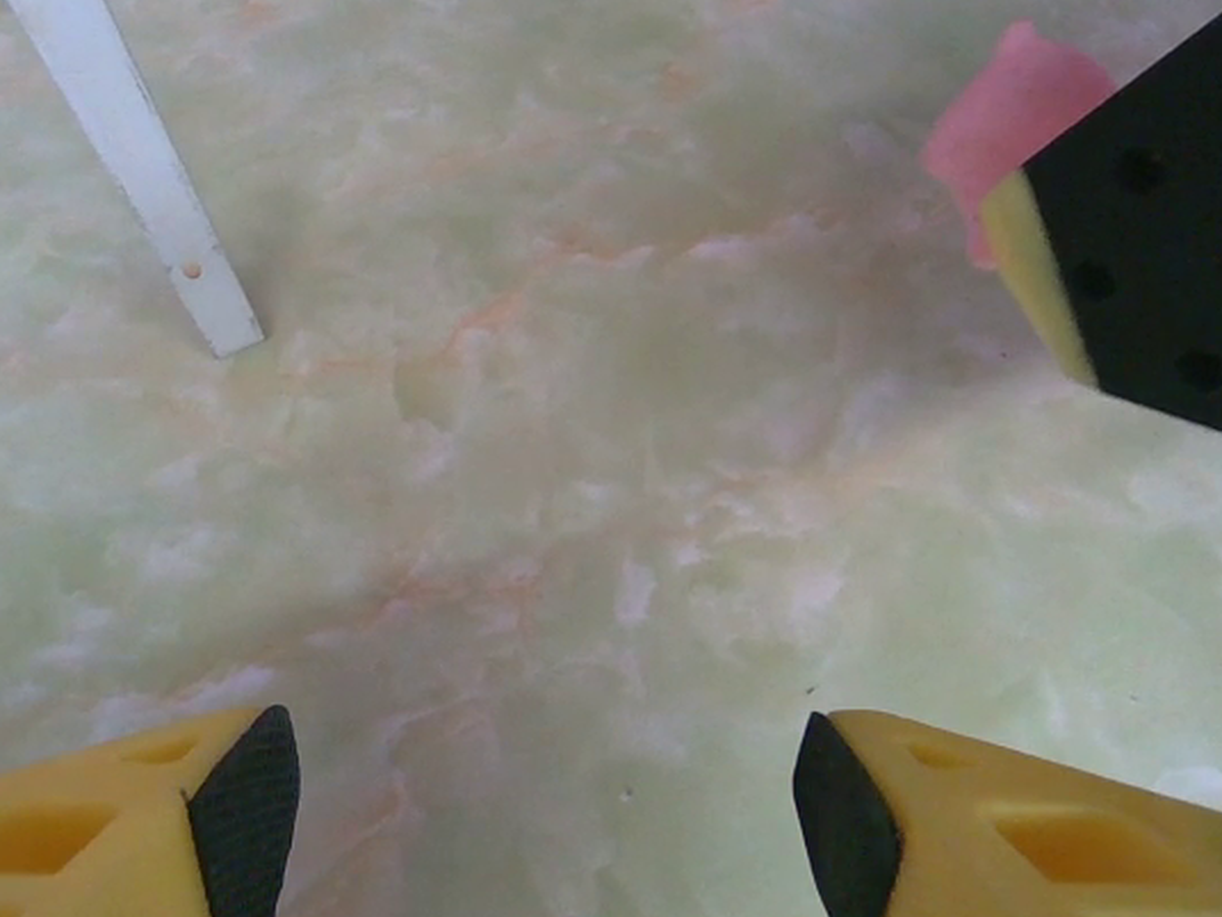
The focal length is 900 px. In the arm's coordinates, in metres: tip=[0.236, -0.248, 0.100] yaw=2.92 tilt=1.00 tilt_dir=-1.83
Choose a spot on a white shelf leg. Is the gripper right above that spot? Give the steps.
White shelf leg: pixel (96, 99)
Going straight down, the gripper lands at: (519, 782)
Gap right in the image ≈ -0.071 m
Gap up in the image ≈ 0.087 m
Image right, in the arm's axes = (cos(yaw), sin(yaw)) = (cos(2.92), sin(2.92)) = (-0.976, 0.220)
Image up, in the arm's axes = (-sin(yaw), cos(yaw)) = (-0.220, -0.976)
Move = gap right * image right + gap up * image up = -0.071 * (-0.976, 0.220) + 0.087 * (-0.220, -0.976) = (0.050, -0.101) m
Goal = tip + move = (0.236, -0.248) + (0.050, -0.101) = (0.286, -0.349) m
Distance to move = sqrt(0.050^2 + (-0.101)^2) = 0.113 m
Lined up (within 0.02 m)? 0.113 >= 0.02, so no
